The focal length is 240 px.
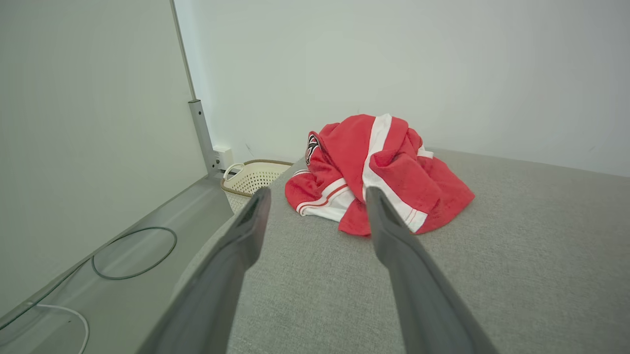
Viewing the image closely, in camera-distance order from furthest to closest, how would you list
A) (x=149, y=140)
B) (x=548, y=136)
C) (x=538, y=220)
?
(x=149, y=140) → (x=548, y=136) → (x=538, y=220)

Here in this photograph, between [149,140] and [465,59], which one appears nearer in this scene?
[465,59]

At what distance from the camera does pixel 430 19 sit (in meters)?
0.535

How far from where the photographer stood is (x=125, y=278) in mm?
635

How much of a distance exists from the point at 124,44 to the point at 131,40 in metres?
0.023

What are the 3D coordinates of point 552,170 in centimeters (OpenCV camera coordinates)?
(39.0, 0.1, 37.2)

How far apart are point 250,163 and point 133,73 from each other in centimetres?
43.8

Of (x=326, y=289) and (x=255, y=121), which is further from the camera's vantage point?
(x=255, y=121)

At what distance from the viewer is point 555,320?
176mm

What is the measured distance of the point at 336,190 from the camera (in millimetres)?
291

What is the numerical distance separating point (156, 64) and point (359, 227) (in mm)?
791

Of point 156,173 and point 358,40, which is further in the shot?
point 156,173

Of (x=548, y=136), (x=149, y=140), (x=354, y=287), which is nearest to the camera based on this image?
(x=354, y=287)

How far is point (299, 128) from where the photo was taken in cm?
78.9

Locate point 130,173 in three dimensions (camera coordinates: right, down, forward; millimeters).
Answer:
(-533, 12, 690)

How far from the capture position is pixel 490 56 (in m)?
0.513

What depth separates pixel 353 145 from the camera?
0.324 m

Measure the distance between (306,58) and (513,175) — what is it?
22.54 inches

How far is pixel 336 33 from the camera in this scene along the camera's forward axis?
63.2 cm

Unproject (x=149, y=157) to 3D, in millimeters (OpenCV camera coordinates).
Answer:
(-505, -38, 736)

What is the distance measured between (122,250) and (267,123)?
0.609 m

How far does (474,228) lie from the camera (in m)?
0.260

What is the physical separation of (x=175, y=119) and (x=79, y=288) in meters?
0.544
